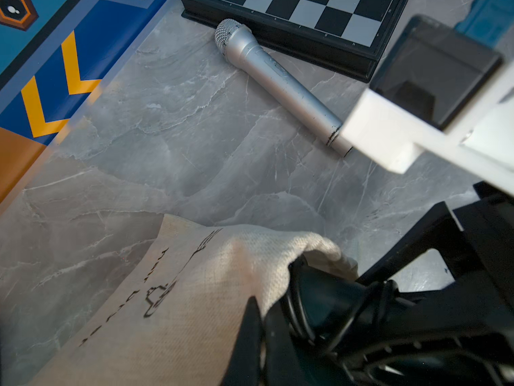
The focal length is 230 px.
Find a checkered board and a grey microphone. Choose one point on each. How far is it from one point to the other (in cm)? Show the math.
Checkered board: pixel (342, 7), depth ≈ 28.7 cm
Grey microphone: pixel (240, 49), depth ≈ 29.3 cm
Gap across the image ≈ 13.6 cm
Depth gap = 29.3 - 28.7 = 0.6 cm
Distance = √(gap across the image² + depth gap²) = √(13.6² + 0.6²) = 13.6 cm
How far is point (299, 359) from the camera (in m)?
0.112
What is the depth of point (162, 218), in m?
0.295
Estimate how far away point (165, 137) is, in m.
0.326
